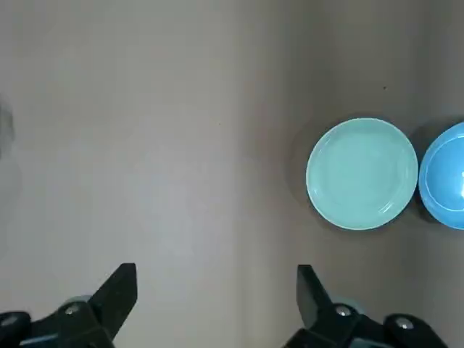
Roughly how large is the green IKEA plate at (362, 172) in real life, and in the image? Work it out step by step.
Actual size ~ 20.3 cm
Edges: (362, 117), (362, 230)
Apparent size = 230 - 117 = 113 px
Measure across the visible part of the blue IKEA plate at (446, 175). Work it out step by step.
Actual size ~ 16.1 cm
Edges: (441, 133), (441, 222)
Apparent size = 222 - 133 = 89 px
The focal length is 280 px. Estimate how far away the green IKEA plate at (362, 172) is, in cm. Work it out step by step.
Depth = focal length * actual size / apparent size = 280 * 20.3 / 113 = 50.3 cm
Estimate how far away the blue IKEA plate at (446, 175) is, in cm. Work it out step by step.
Depth = focal length * actual size / apparent size = 280 * 16.1 / 89 = 50.7 cm
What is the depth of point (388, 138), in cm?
49.4
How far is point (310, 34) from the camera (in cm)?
48.4
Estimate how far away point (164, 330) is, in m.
0.55
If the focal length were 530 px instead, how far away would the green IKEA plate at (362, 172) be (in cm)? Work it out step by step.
Depth = focal length * actual size / apparent size = 530 * 20.3 / 113 = 95.2 cm
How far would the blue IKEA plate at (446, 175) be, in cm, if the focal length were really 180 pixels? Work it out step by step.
Depth = focal length * actual size / apparent size = 180 * 16.1 / 89 = 32.6 cm
